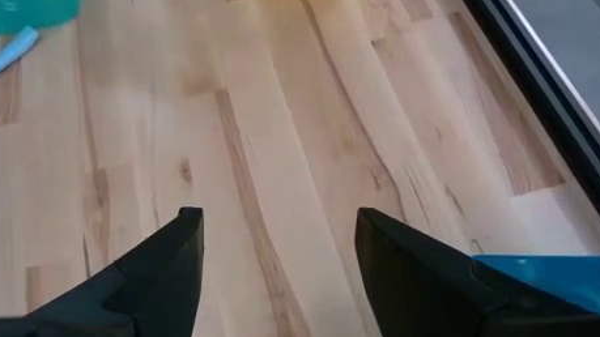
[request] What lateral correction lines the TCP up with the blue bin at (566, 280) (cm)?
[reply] I'd say 17.8 cm to the right.
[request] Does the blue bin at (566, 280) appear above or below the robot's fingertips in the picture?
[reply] The blue bin at (566, 280) appears below the robot's fingertips in the picture.
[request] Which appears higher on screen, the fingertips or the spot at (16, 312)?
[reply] In the photo, the fingertips appear higher than the spot at (16, 312).
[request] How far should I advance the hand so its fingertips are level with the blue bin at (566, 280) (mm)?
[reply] The blue bin at (566, 280): 114 mm.
